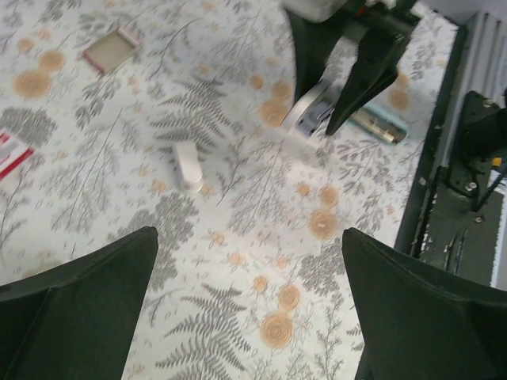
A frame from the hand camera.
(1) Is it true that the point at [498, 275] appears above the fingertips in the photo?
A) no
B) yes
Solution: A
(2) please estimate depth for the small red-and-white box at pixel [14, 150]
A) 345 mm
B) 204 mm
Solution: A
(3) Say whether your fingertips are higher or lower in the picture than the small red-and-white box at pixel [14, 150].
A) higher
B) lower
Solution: B
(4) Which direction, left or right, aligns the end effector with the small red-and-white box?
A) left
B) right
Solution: A
